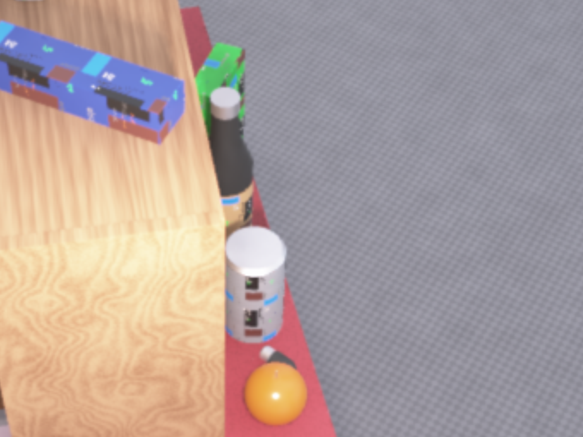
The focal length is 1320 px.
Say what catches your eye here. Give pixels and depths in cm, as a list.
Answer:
- can (254, 285): 133.4 cm
- box (79, 81): 111.3 cm

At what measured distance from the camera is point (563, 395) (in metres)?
2.15

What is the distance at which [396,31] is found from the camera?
275.3cm

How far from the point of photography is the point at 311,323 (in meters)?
2.23

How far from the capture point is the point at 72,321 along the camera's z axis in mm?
1116

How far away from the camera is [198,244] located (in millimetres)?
1073

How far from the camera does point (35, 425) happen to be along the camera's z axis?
1.22 m

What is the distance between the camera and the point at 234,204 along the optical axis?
1.41 m
